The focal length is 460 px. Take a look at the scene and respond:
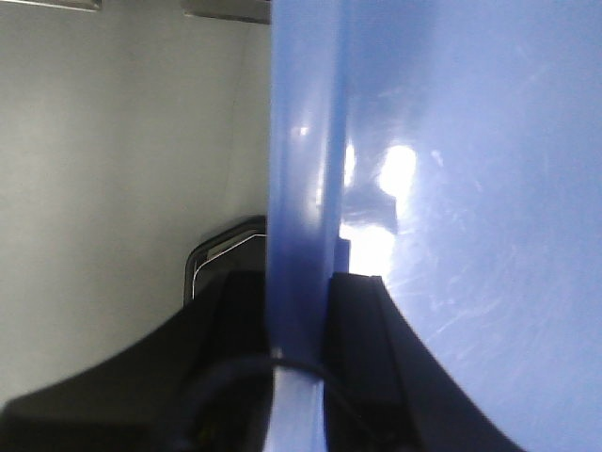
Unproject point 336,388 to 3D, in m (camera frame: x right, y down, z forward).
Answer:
(0.008, 0.030, 0.076)

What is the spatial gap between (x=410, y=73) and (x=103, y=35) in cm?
95.0

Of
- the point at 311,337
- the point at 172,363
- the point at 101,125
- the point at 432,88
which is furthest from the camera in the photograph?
the point at 101,125

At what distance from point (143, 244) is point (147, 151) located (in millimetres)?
231

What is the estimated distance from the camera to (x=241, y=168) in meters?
1.010

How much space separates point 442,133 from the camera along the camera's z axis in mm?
159

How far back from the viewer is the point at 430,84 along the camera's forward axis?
0.158 metres

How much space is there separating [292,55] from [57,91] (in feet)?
3.152

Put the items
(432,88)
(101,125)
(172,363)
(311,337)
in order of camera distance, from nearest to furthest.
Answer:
(172,363), (311,337), (432,88), (101,125)

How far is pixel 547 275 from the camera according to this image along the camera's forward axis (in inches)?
7.14

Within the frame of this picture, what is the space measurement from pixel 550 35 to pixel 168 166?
824mm

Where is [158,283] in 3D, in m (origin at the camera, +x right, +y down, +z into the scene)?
(-0.296, 0.177, 1.047)

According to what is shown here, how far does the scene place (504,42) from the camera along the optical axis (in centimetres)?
16.1

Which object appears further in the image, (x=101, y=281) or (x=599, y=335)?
(x=101, y=281)

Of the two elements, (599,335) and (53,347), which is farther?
(53,347)

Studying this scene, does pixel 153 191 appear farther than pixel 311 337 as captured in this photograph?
Yes

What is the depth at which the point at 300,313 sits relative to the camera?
3.92 inches

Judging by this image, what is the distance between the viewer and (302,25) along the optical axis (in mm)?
98

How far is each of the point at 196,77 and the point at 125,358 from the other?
92.1 centimetres

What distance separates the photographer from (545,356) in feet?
0.616

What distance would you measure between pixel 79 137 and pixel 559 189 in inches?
35.44

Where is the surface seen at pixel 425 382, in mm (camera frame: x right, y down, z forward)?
(21, 28, 74)

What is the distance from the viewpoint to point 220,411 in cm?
7.9
